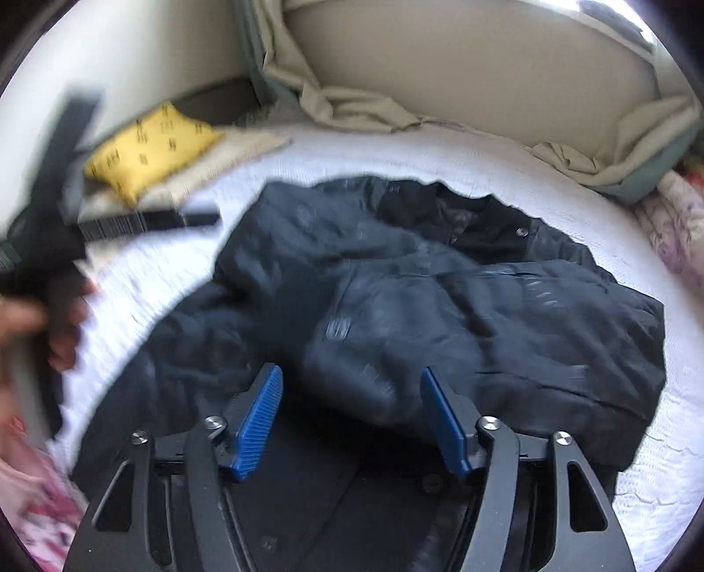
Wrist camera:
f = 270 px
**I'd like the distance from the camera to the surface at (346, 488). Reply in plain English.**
About 15.0 centimetres.

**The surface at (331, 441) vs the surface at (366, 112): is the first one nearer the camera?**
yes

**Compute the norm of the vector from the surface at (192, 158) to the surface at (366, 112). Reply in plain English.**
Looks like 51.5 centimetres.

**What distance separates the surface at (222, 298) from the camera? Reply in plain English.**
Approximately 27.2 centimetres.

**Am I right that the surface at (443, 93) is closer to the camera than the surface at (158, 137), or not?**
no

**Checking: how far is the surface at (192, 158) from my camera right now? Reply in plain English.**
58.4 centimetres or so.

